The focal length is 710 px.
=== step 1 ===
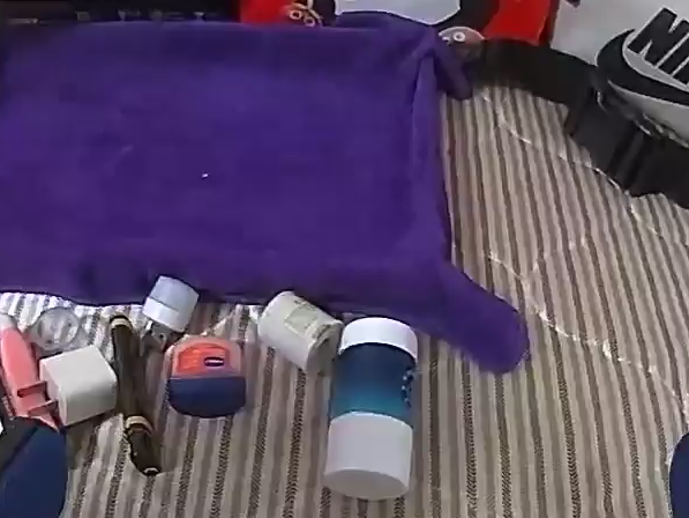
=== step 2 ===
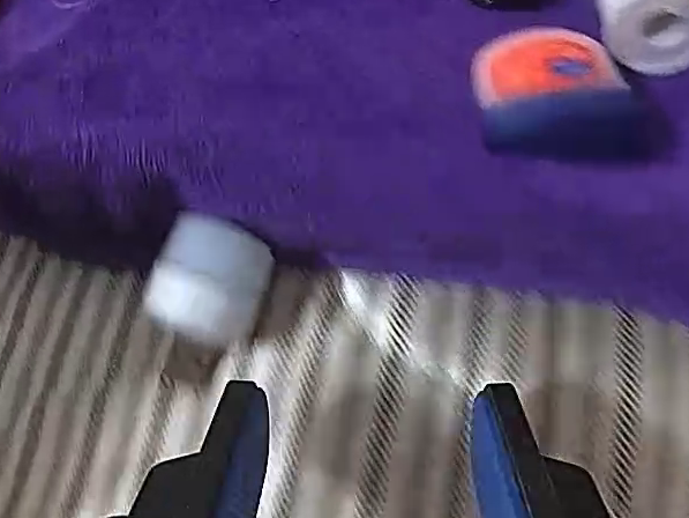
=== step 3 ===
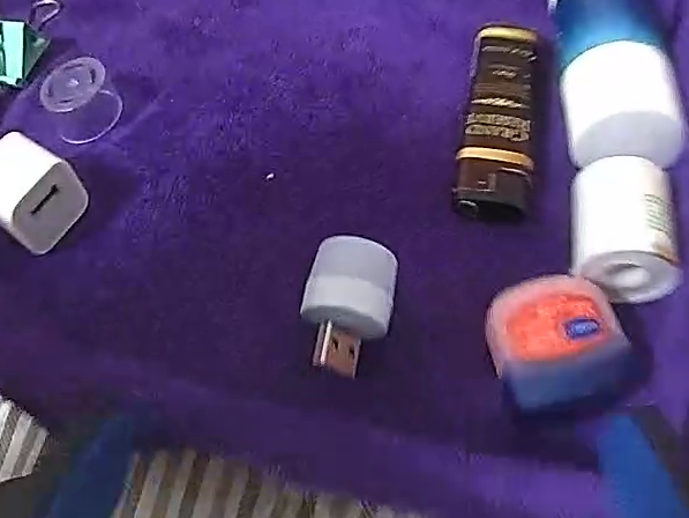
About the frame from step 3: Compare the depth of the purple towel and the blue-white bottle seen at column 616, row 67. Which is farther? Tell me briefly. The purple towel is further.
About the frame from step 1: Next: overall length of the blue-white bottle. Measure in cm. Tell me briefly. Roughly 8.0 cm at its longest.
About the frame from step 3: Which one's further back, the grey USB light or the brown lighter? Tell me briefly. The brown lighter, by depth.
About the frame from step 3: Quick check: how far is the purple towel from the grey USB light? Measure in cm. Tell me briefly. Just about 13.5 cm.
